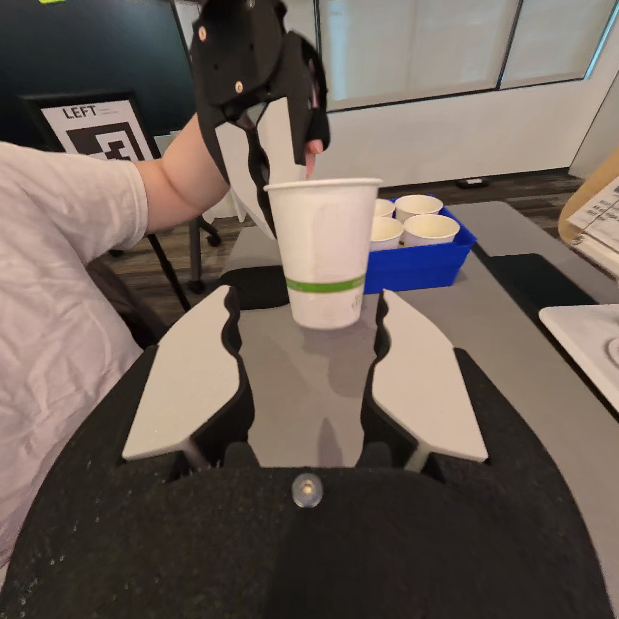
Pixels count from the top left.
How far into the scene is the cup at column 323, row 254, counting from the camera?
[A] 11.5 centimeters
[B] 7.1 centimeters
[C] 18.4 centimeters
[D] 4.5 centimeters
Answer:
[C]
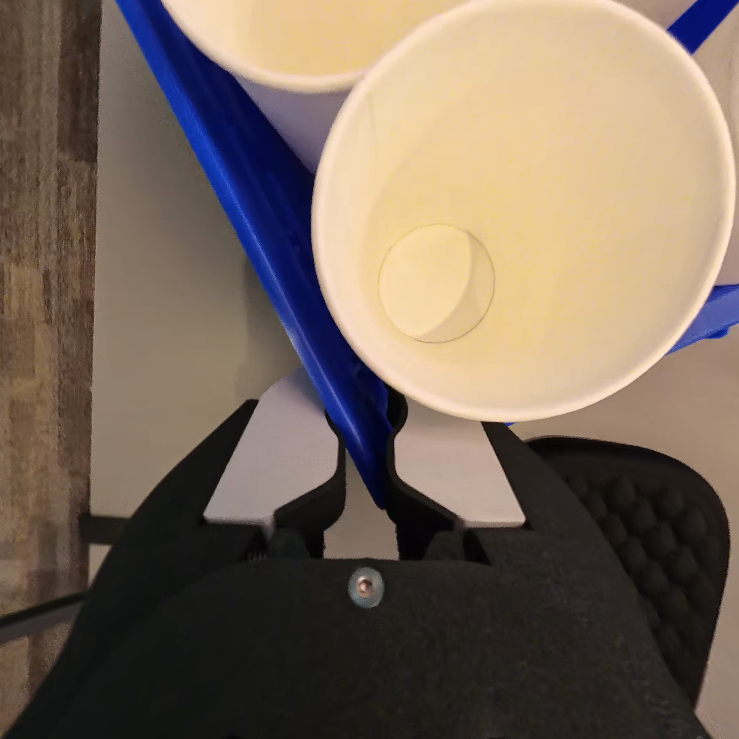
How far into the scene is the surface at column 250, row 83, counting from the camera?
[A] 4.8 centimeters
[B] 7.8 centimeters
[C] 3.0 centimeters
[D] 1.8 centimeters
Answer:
[B]
